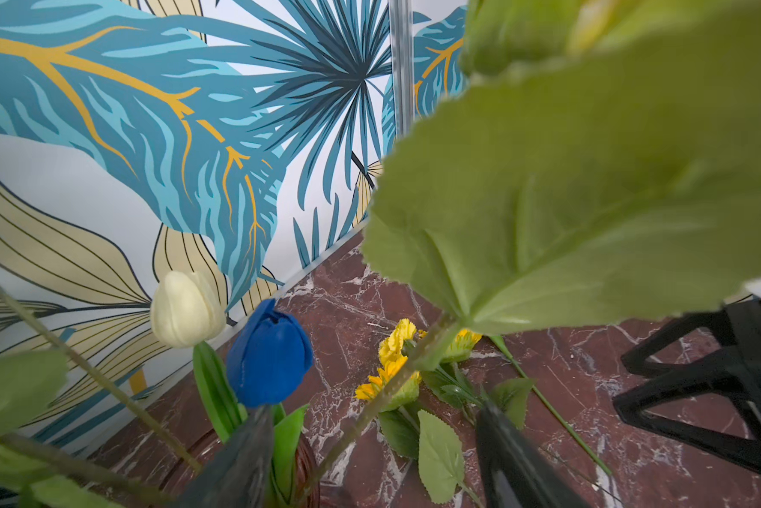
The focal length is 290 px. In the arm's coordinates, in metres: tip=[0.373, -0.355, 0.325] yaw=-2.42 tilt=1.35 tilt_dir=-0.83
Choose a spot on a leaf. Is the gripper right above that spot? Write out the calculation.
Leaf: pixel (441, 466)
Spot straight below the gripper: below the image
Error right in the image ≈ 0.049 m
Error up in the image ≈ 0.058 m
Image right, in the arm's axes = (cos(yaw), sin(yaw)) = (cos(-2.42), sin(-2.42)) = (-0.751, -0.661)
Image up, in the arm's axes = (-sin(yaw), cos(yaw)) = (0.661, -0.751)
Move = error right × image right + error up × image up = 0.049 × (-0.751, -0.661) + 0.058 × (0.661, -0.751) = (0.002, -0.076) m
Target = tip + move = (0.373, -0.355) + (0.002, -0.076) = (0.375, -0.431) m
Distance to move = √(0.002² + (-0.076)²) = 0.076 m
Lined up (within 0.02 m)? 0.076 ≥ 0.02, so no
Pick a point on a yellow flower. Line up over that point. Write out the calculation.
Yellow flower: pixel (390, 351)
Spot straight below the gripper: below the image
Error right in the image ≈ -0.001 m
Error up in the image ≈ 0.174 m
Image right, in the arm's axes = (cos(yaw), sin(yaw)) = (cos(-2.42), sin(-2.42)) = (-0.751, -0.661)
Image up, in the arm's axes = (-sin(yaw), cos(yaw)) = (0.661, -0.751)
Move = error right × image right + error up × image up = -0.001 × (-0.751, -0.661) + 0.174 × (0.661, -0.751) = (0.116, -0.130) m
Target = tip + move = (0.373, -0.355) + (0.116, -0.130) = (0.489, -0.485) m
Distance to move = √(0.116² + (-0.130)²) = 0.174 m
Lined up already (within 0.02 m)? 0.174 ≥ 0.02, so no
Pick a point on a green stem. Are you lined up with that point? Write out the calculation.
Green stem: pixel (501, 344)
Spot straight below the gripper: below the image
Error right in the image ≈ 0.164 m
Error up in the image ≈ 0.205 m
Image right, in the arm's axes = (cos(yaw), sin(yaw)) = (cos(-2.42), sin(-2.42)) = (-0.751, -0.661)
Image up, in the arm's axes = (-sin(yaw), cos(yaw)) = (0.661, -0.751)
Move = error right × image right + error up × image up = 0.164 × (-0.751, -0.661) + 0.205 × (0.661, -0.751) = (0.012, -0.262) m
Target = tip + move = (0.373, -0.355) + (0.012, -0.262) = (0.385, -0.617) m
Distance to move = √(0.012² + (-0.262)²) = 0.262 m
Lined up (within 0.02 m)? 0.262 ≥ 0.02, so no
